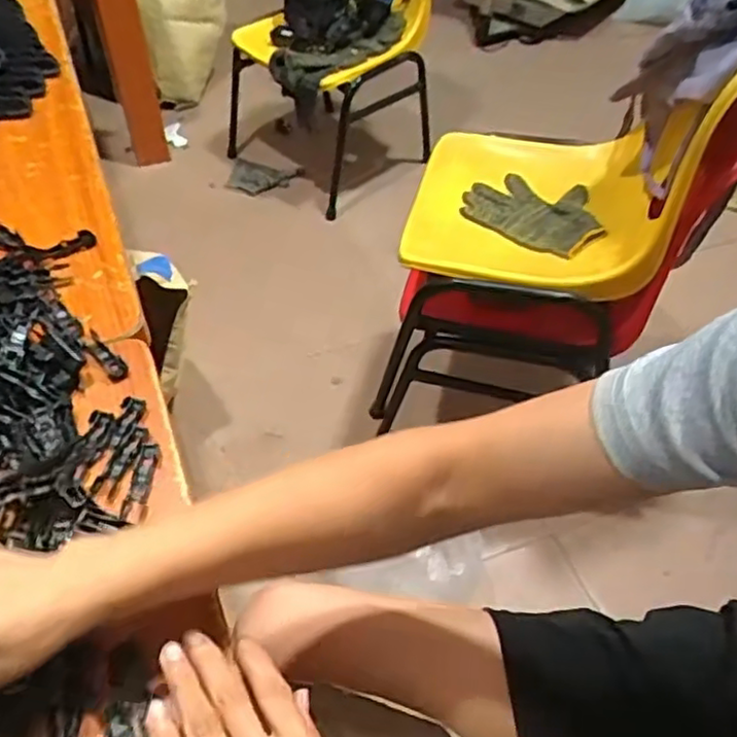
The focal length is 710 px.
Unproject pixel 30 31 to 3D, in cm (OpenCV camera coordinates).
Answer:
(-42.1, -42.0, 88.0)

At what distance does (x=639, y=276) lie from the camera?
88.6 cm

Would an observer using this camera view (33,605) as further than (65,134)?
No

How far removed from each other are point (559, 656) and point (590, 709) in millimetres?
37

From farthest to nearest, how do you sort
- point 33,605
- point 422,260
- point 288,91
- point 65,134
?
point 288,91 > point 422,260 > point 65,134 > point 33,605

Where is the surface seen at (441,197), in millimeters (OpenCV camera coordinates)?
(110, -260, 1072)

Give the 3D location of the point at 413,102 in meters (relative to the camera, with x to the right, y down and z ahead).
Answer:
(0.136, -0.809, 2.149)

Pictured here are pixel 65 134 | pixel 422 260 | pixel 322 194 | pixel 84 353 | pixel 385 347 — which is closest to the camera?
pixel 84 353

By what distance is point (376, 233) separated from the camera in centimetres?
166.6

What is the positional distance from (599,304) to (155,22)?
1.581m

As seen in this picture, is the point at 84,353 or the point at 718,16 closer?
the point at 84,353

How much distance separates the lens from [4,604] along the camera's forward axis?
325mm

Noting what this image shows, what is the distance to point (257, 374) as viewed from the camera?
1366mm

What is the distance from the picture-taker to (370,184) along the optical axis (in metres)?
1.821

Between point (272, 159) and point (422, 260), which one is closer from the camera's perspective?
point (422, 260)

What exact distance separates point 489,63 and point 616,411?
2.697 m

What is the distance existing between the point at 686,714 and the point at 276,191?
154.7cm

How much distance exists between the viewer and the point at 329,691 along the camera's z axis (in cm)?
44.0

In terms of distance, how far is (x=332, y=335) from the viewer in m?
1.436

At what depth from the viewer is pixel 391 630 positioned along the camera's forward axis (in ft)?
1.547

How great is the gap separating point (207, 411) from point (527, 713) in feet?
2.851

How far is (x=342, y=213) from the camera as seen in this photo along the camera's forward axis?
5.795 feet

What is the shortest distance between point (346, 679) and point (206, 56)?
6.787ft
